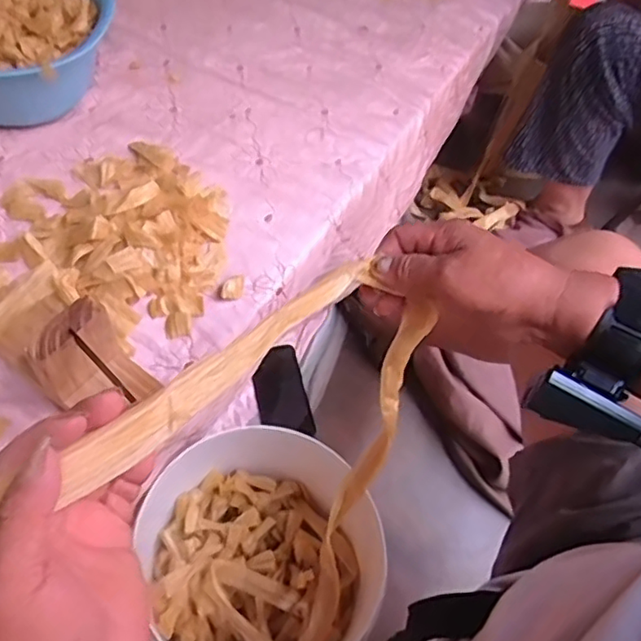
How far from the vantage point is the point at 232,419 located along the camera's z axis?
3.049ft

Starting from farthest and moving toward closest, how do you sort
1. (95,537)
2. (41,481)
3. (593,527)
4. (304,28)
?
(304,28) → (593,527) → (95,537) → (41,481)

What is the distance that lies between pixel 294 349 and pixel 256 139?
14.43 inches

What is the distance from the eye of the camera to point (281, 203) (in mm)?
691

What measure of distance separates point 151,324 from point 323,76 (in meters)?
0.457

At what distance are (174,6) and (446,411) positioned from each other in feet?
2.378

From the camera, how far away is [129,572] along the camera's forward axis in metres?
0.309

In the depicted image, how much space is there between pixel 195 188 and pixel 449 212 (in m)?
0.583

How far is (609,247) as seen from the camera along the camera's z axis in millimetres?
564

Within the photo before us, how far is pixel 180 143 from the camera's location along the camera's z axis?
0.722m

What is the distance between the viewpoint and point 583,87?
33.63 inches

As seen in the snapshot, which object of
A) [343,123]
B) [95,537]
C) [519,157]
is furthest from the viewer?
[519,157]

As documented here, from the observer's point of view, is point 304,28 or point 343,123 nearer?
point 343,123

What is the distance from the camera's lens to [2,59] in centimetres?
63.5

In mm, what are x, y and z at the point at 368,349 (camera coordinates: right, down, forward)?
(79, 48, 1027)

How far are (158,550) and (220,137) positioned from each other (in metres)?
0.501

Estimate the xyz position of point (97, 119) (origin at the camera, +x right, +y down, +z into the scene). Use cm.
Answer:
(-27.8, -25.0, 72.9)

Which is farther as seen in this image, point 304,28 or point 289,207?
point 304,28

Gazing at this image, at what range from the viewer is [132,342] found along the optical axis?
1.845ft

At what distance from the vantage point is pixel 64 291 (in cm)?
55.8

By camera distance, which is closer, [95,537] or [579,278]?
[95,537]

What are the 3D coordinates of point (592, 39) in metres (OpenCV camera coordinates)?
(0.356, -0.369, 0.818)

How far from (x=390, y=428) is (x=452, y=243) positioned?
22.6cm
